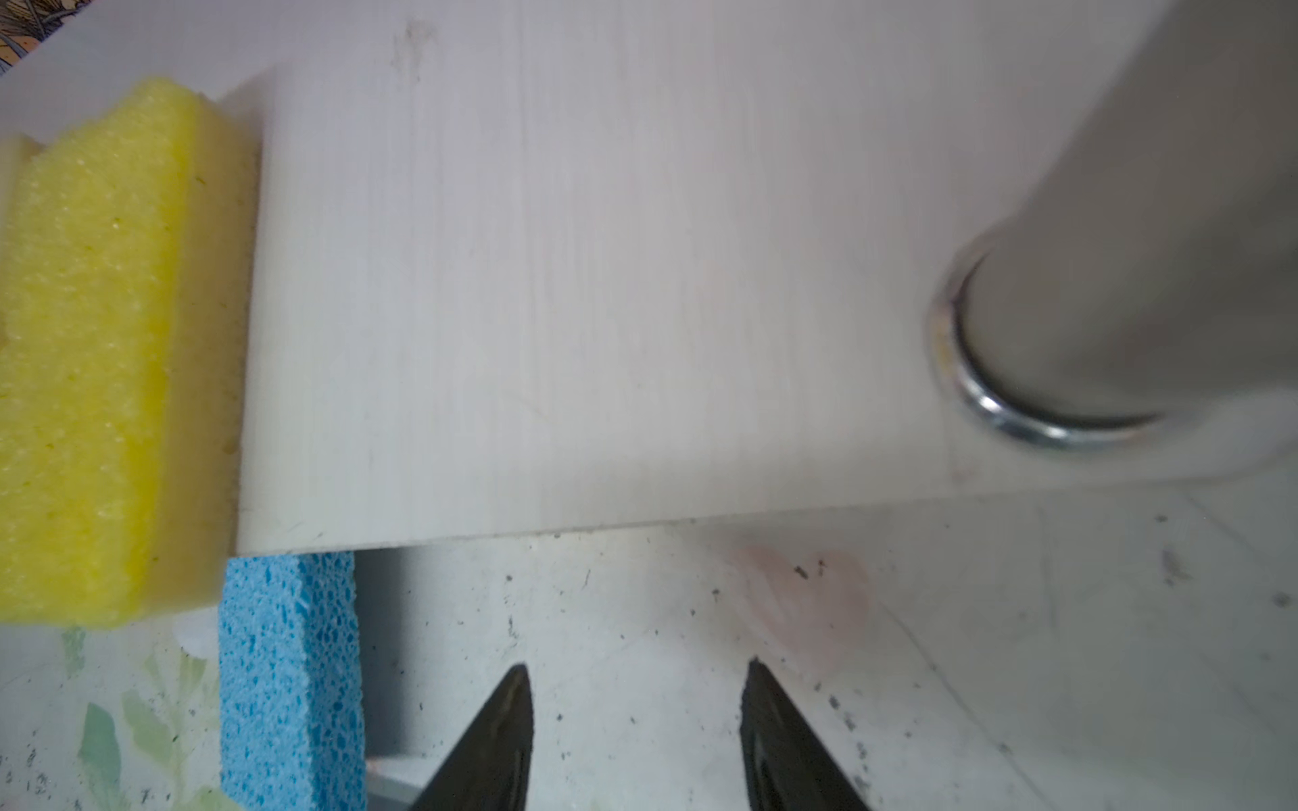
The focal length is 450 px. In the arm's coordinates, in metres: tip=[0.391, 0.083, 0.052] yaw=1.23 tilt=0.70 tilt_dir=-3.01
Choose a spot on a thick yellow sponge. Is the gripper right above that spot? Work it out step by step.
Thick yellow sponge: pixel (132, 204)
Going straight down, the gripper lands at: (692, 626)
Offset right in the image ≈ -0.114 m
Offset up in the image ≈ 0.099 m
Image right, in the arm's axes = (cos(yaw), sin(yaw)) = (cos(1.23), sin(1.23)) = (0.334, 0.942)
Image up, in the arm's axes = (-sin(yaw), cos(yaw)) = (-0.942, 0.334)
Move = offset right × image right + offset up × image up = -0.114 × (0.334, 0.942) + 0.099 × (-0.942, 0.334) = (-0.131, -0.074) m
Target = tip + move = (0.391, 0.083) + (-0.131, -0.074) = (0.260, 0.009) m
Distance to move = √((-0.131)² + (-0.074)²) = 0.150 m
Lined up (within 0.02 m)? 0.150 ≥ 0.02, so no
